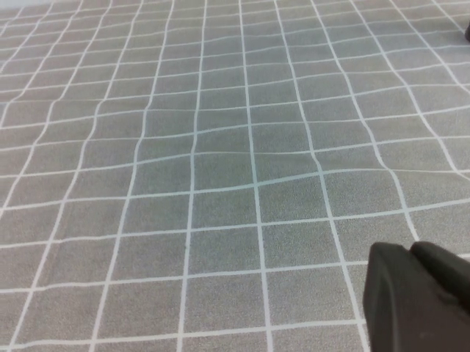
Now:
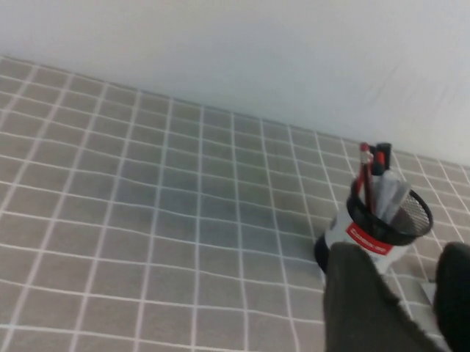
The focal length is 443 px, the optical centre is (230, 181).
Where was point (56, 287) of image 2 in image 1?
[218, 107]
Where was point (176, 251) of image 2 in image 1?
[317, 67]
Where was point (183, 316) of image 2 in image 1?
[340, 102]
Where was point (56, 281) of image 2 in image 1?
[216, 104]
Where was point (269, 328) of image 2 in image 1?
[434, 93]
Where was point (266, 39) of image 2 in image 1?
out of view
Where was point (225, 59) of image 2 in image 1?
out of view
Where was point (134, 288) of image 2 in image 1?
[285, 95]
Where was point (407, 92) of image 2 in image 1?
out of view
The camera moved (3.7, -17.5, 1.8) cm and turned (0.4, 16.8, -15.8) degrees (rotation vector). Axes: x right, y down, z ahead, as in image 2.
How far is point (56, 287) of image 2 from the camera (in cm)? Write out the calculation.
Match in image 1: (218, 107)
Lens distortion: small
With the camera's turn undone = (218, 107) rotated by (-0.4, -16.8, 15.8) degrees = (107, 88)
Parallax in y = 88 - 287 = -199 px
Pixels from centre = 88 - 181 = -93 px
Depth = (focal length * move down - pixels from centre * move ahead) / parallax = (443 * (-17.5) - (-93) * 1.8) / (-199) = (-7752.5 - (-167.4)) / (-199) = -7585.1 / (-199) = 38.1 cm
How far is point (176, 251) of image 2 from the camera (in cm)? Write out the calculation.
Match in image 1: (317, 67)
Lens distortion: small
With the camera's turn undone = (317, 67) rotated by (-0.4, -16.8, 15.8) degrees = (214, 83)
Parallax in y = 83 - 251 = -168 px
Pixels from centre = 83 - 181 = -98 px
Depth = (focal length * move down - pixels from centre * move ahead) / parallax = (443 * (-17.5) - (-98) * 1.8) / (-168) = (-7752.5 - (-176.4)) / (-168) = -7576.1 / (-168) = 45.1 cm
